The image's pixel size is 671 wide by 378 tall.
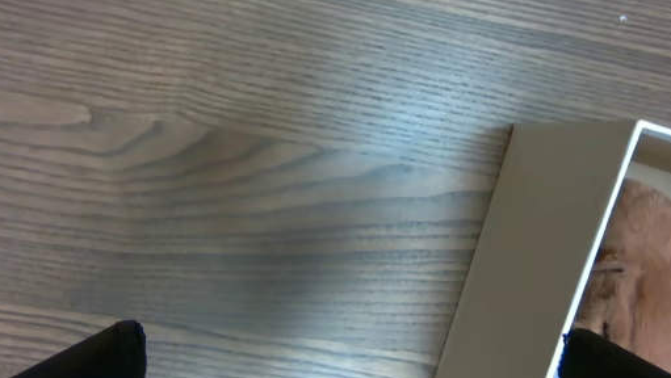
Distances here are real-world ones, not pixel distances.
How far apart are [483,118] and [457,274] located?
98 millimetres

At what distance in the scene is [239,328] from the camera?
0.266 metres

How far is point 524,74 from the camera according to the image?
251 millimetres

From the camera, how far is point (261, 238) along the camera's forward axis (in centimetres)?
25.9

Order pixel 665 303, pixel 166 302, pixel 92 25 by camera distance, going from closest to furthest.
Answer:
1. pixel 665 303
2. pixel 92 25
3. pixel 166 302

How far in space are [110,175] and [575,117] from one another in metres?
0.280

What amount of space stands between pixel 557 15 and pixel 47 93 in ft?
0.973

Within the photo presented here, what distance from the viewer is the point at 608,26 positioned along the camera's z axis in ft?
0.814

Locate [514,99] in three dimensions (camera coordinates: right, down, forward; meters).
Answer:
(0.108, -0.054, 0.252)

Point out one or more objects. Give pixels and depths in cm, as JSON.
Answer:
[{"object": "brown plush", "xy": [650, 277], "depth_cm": 16.5}]

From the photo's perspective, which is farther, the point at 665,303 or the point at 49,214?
the point at 49,214

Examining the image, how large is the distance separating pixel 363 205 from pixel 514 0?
0.491 feet

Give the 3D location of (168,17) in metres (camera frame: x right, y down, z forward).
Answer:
(-0.092, -0.095, 0.241)

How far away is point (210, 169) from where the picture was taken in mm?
252

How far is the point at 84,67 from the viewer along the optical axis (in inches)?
9.56

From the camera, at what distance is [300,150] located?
253 mm

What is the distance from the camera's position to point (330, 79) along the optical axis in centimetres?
24.8

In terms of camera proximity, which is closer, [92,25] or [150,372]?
[92,25]
